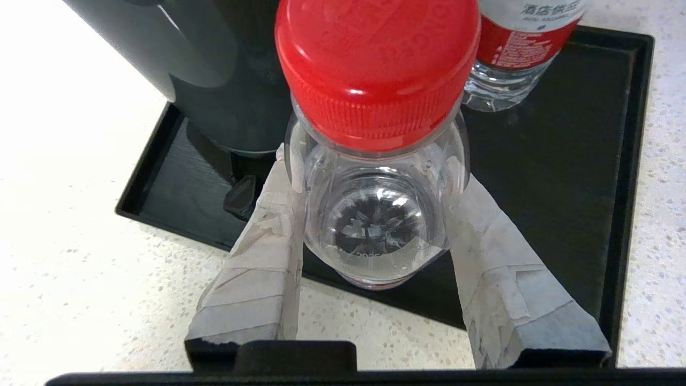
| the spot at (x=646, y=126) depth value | 24.8 centimetres. |
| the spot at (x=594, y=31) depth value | 26.4 centimetres. |
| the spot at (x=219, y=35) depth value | 15.5 centimetres. |
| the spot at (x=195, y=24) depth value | 14.6 centimetres. |
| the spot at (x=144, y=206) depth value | 28.4 centimetres. |
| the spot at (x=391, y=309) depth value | 24.0 centimetres. |
